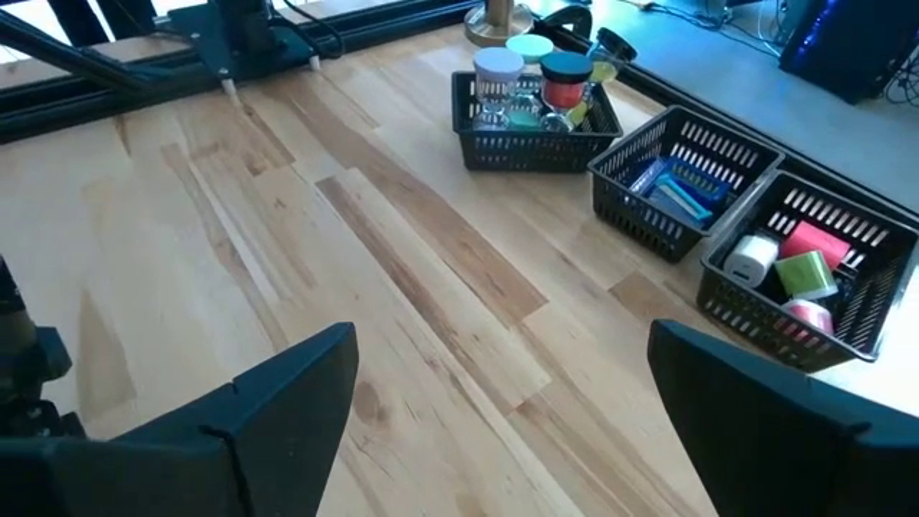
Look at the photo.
- Along the gripper's pointing direction, would the baskets at <687, 175> lie beyond a 30 cm advance? Don't guess: give skip if it isn't shown.
- yes
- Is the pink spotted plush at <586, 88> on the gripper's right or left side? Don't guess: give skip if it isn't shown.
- skip
